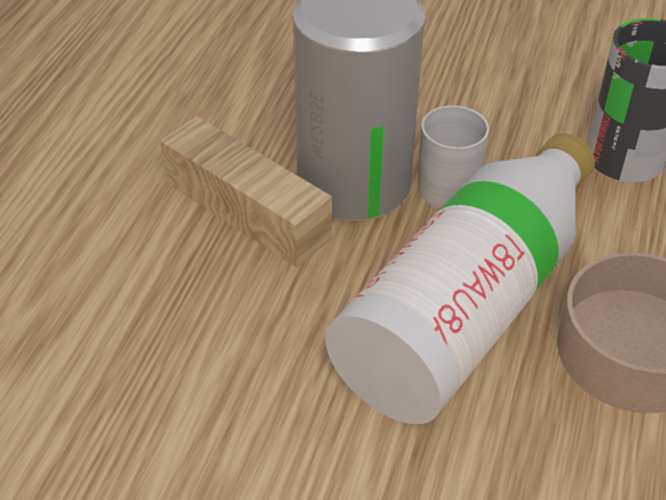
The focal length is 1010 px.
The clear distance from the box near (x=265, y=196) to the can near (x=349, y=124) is 9 millimetres.
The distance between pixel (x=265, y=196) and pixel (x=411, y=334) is 138 millimetres.
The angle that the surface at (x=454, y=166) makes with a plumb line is 1 deg.
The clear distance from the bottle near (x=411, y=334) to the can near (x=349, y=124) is 37 millimetres.
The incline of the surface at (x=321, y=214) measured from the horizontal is 90 deg.
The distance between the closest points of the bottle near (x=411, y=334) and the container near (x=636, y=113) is 33 millimetres.
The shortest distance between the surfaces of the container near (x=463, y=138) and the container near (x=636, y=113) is 71 millimetres.
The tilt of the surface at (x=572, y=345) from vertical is 1 deg.
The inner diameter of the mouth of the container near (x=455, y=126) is 35 millimetres.
